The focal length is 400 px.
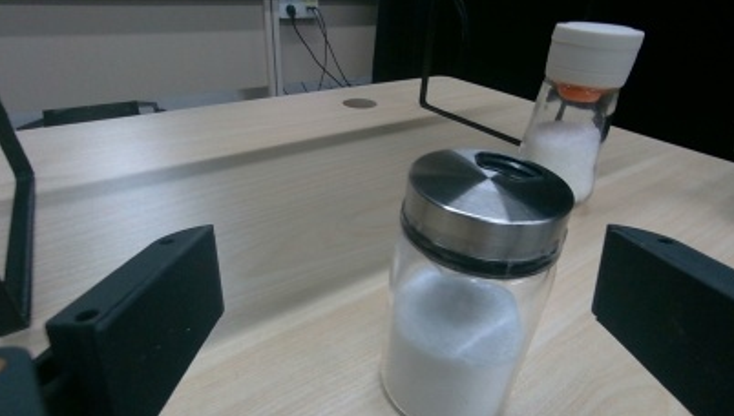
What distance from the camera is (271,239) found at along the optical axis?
11.82 inches

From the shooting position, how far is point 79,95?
1334 millimetres

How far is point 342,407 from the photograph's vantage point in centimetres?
18.7

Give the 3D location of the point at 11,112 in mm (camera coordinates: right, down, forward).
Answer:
(-1123, -303, 1262)

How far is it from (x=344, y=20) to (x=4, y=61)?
1.187 metres

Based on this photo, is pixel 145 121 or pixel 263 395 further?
pixel 145 121

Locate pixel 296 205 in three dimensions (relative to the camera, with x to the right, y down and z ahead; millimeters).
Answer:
(-61, -2, 345)

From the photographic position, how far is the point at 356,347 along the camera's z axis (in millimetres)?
219

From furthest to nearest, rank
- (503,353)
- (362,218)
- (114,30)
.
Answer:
(114,30) > (362,218) > (503,353)

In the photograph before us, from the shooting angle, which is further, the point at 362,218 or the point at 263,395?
the point at 362,218

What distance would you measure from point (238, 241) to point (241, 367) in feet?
0.370

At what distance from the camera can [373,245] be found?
0.989 ft

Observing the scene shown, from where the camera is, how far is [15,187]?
1.107 feet

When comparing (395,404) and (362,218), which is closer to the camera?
(395,404)

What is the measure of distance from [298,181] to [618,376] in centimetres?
28.9

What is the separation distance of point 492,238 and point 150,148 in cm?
42.2

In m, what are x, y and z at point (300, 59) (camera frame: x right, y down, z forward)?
(-0.284, -0.636, 1.701)

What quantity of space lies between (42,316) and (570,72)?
377mm

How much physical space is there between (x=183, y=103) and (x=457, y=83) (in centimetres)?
121.4

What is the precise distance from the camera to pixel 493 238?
11.7 centimetres

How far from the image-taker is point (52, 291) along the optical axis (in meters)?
0.244

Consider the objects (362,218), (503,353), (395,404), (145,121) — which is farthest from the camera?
(145,121)

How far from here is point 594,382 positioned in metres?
0.201
